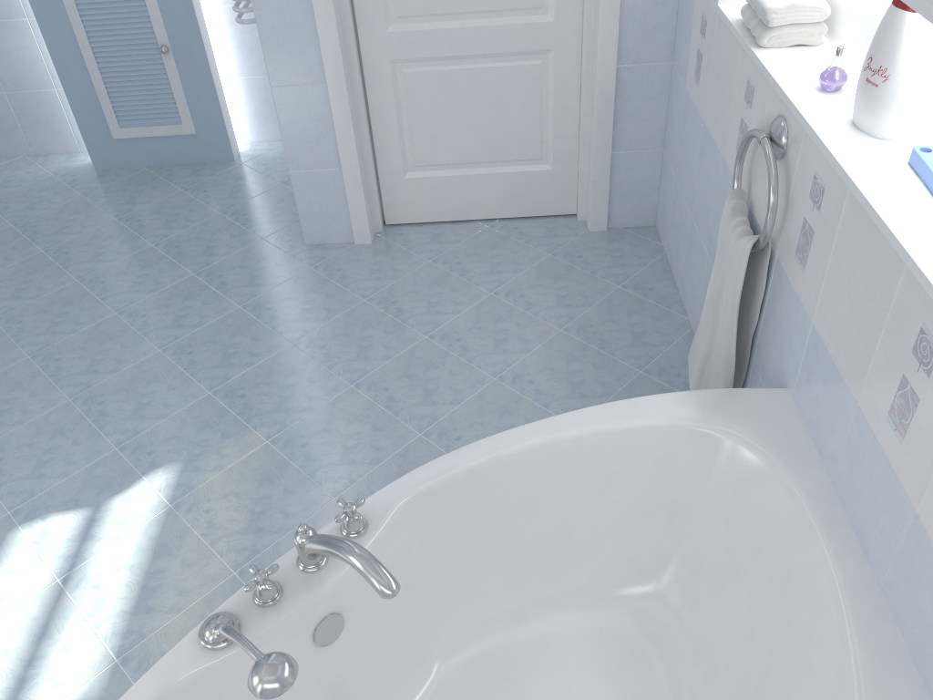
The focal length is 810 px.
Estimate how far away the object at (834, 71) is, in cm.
176.2
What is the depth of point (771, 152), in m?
1.90
